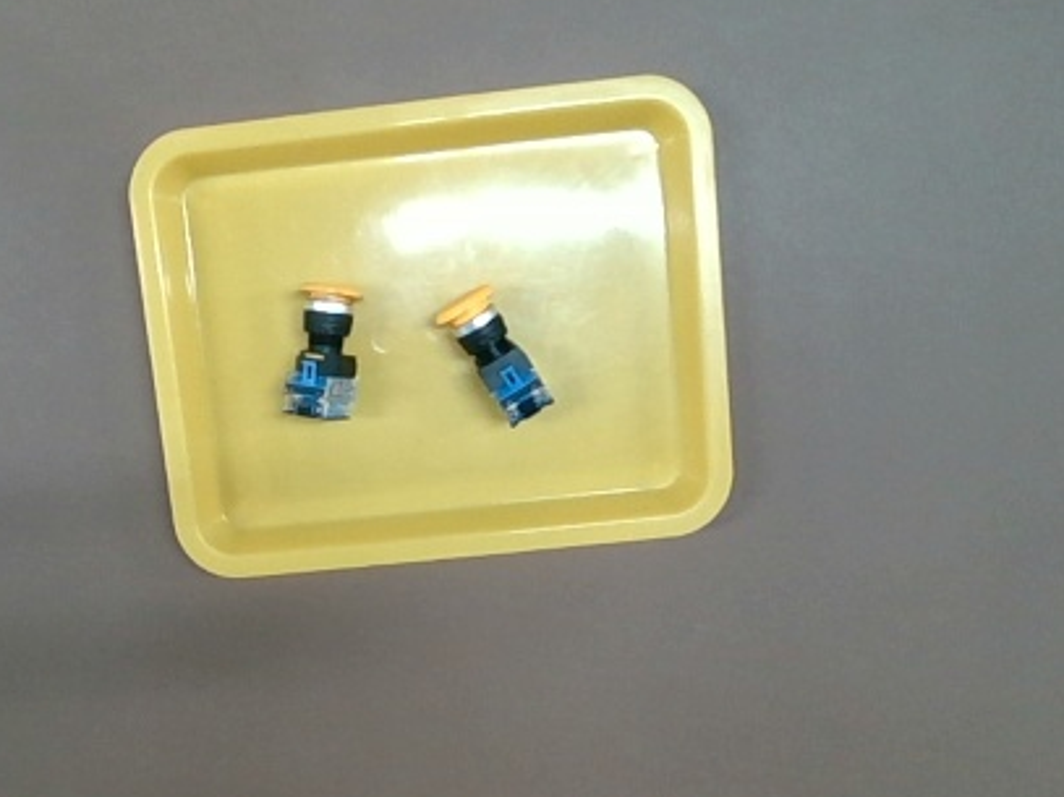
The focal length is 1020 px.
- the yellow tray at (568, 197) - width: 33.4 cm
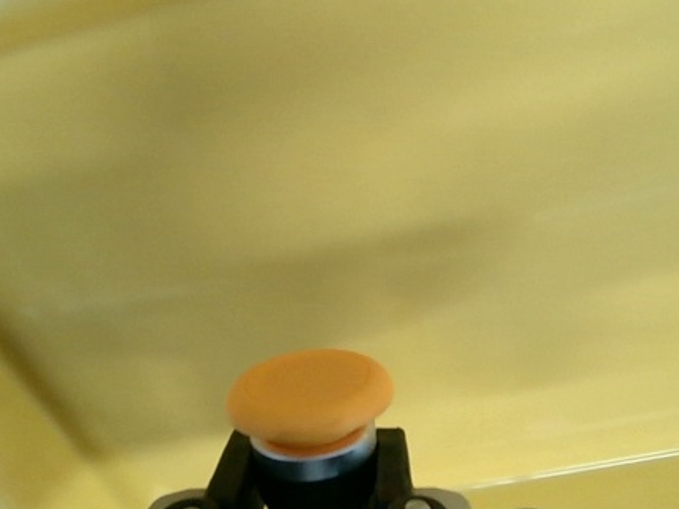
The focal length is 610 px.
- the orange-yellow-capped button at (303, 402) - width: 3.6 cm
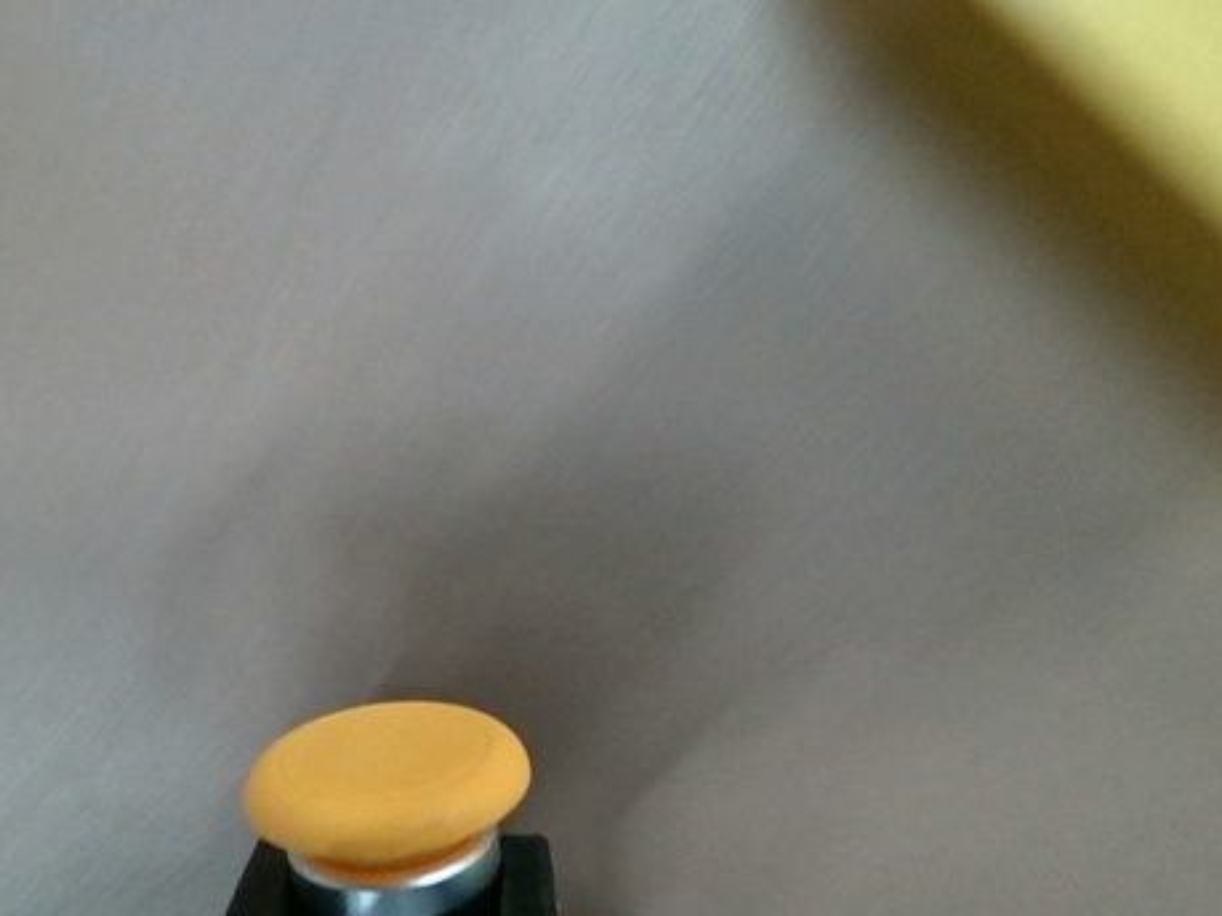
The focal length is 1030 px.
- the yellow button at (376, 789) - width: 3.7 cm
